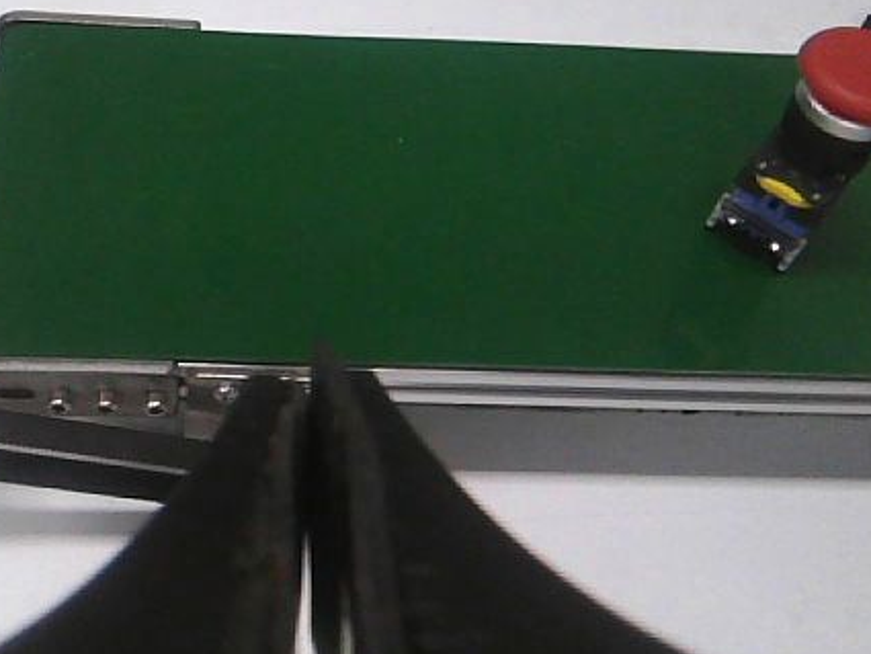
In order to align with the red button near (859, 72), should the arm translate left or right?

I'd say right.

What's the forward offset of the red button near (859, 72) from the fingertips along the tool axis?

206 mm or so.

